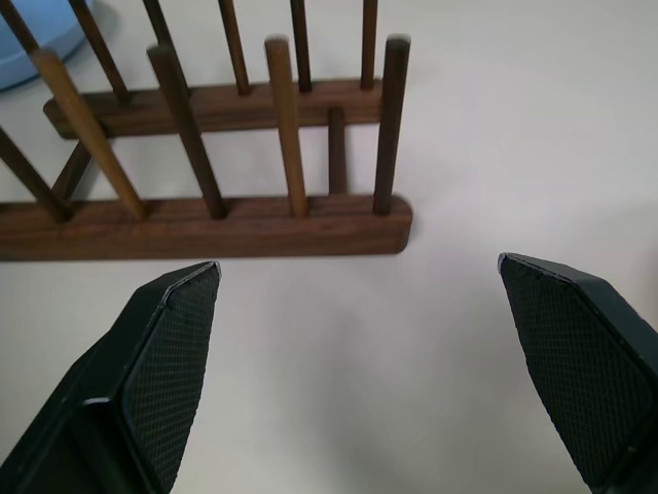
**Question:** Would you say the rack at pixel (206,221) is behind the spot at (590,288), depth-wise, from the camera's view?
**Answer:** yes

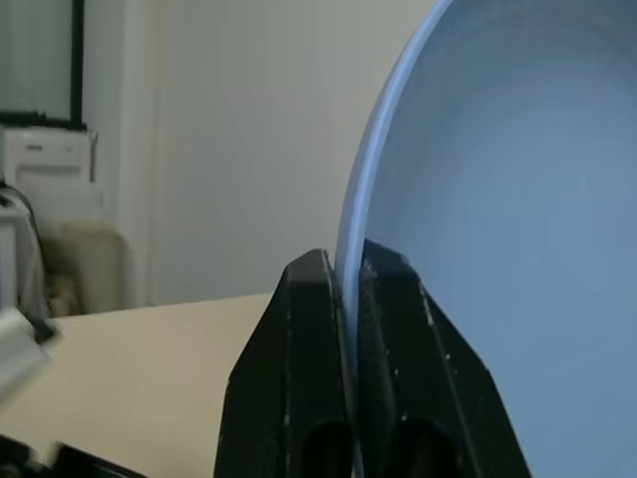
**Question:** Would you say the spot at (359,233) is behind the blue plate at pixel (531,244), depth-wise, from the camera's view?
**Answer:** no

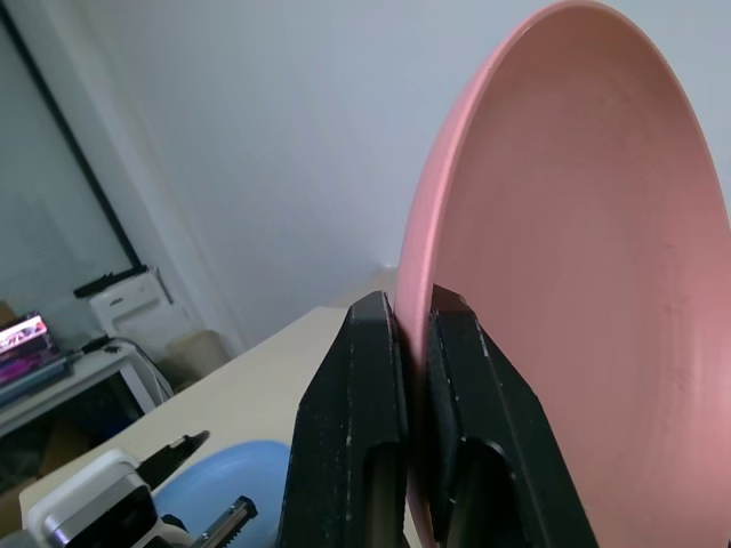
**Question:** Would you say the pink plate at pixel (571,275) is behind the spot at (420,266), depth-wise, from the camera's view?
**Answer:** yes

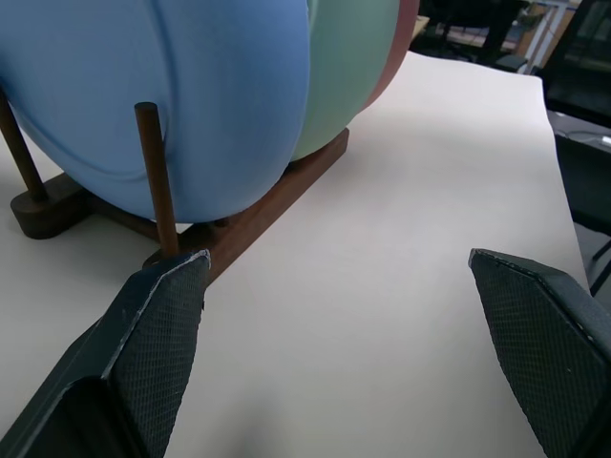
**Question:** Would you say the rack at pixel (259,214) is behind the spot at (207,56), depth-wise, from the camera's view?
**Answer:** yes

